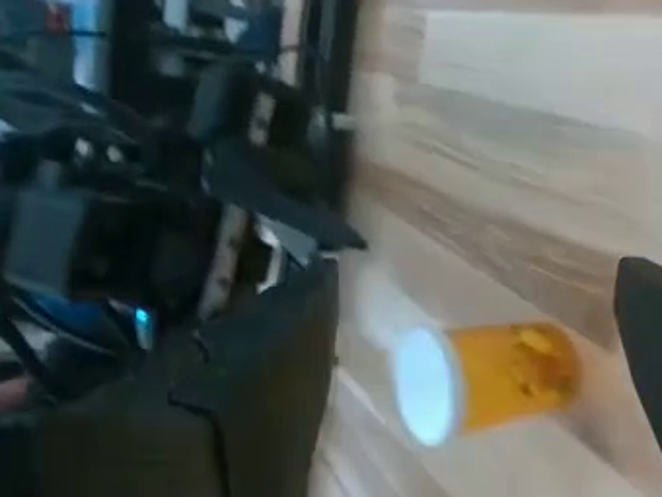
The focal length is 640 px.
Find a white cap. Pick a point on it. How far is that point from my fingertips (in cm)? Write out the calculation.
Where the fingertips would meet: pixel (481, 284), depth ≈ 10.9 cm
White cap: pixel (427, 375), depth ≈ 24.6 cm
Ahead = object depth − fingertip depth = 24.6 − 10.9 = 13.7 cm
Right of the fingertips ≈ -0.8 cm
Down from the fingertips ≈ 5.9 cm
Total distance = √(ahead² + right² + down²) = √(13.7² + (-0.8)² + 5.9²) = 14.9 cm
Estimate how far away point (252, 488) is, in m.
0.068
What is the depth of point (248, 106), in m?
0.302
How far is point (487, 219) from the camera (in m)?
0.327
